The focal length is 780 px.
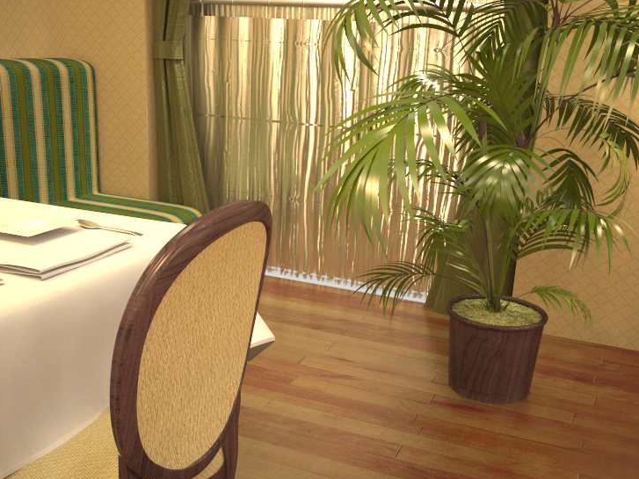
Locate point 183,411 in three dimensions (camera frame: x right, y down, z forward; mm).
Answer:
(-221, 280, 1253)

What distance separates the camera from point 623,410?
2.68 m

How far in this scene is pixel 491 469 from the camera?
89.1 inches

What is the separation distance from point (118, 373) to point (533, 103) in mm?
2163

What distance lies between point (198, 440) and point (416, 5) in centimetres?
259

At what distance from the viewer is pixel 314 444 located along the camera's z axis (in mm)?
2359

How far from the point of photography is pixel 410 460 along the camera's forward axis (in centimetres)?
229

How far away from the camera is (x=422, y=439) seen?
2.42 m

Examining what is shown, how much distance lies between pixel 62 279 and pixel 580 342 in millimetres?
2451

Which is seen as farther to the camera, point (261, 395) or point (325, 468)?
point (261, 395)

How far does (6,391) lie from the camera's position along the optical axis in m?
1.25

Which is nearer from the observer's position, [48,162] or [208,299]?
[208,299]

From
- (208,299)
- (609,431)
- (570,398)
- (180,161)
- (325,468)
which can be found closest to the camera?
(208,299)

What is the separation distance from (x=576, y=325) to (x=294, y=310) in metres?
1.22

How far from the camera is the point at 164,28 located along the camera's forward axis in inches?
151

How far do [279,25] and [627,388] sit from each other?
222 centimetres

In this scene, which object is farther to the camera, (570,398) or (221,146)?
(221,146)

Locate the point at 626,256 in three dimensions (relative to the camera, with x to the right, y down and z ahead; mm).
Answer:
(1234, 68, 3151)

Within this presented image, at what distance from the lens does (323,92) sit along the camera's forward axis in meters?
3.71

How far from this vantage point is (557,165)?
3.18 metres

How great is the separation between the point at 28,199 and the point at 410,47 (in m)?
1.88

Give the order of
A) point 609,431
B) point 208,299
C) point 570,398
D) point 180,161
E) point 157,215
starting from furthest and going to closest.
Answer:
1. point 180,161
2. point 157,215
3. point 570,398
4. point 609,431
5. point 208,299

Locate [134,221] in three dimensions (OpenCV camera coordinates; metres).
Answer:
(-0.44, -0.04, 1.85)
